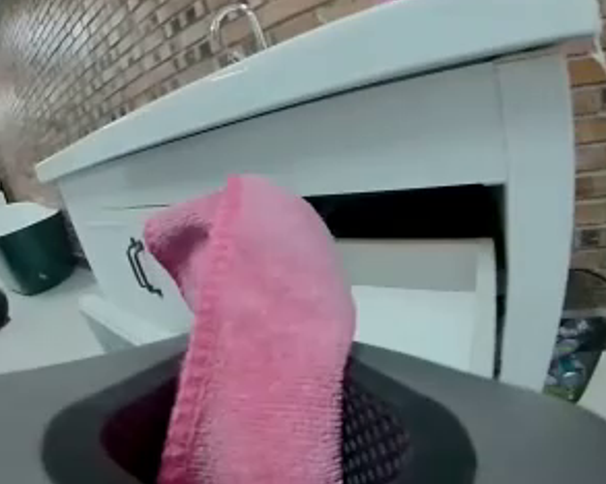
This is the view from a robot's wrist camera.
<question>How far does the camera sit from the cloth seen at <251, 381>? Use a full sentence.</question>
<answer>The cloth seen at <251, 381> appears at a camera distance of 7.4 centimetres.</answer>
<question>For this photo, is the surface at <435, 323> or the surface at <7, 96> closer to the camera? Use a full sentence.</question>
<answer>Looking at the surface at <435, 323> and the surface at <7, 96>, what sits nearer the lens is the surface at <435, 323>.</answer>
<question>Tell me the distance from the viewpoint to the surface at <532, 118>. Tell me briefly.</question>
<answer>The surface at <532, 118> sits 18.8 centimetres from the camera.</answer>
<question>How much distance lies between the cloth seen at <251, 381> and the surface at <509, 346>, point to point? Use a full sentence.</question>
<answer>distance from the cloth seen at <251, 381> to the surface at <509, 346> is roughly 30.1 centimetres</answer>
